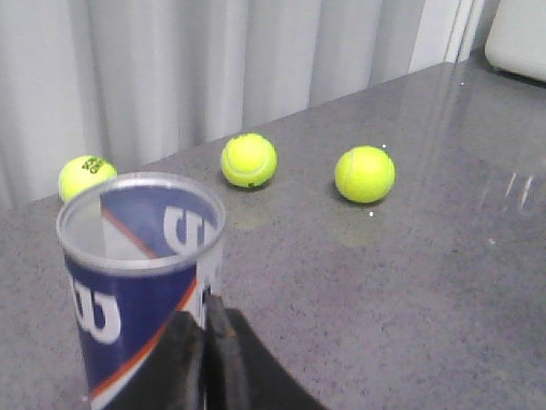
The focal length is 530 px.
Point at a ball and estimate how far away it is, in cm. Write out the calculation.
Pixel: (365, 170)
Opposite edges: (335, 174), (394, 174)
Size in pixels = 394 − 335 = 59 px
True size ≈ 6.5 cm
Depth = focal length × true size / size in pixels = 530 × 6.5 / 59 = 58.4 cm
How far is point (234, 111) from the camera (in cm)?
77.1
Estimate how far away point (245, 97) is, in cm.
80.5
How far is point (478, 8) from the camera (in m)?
1.00
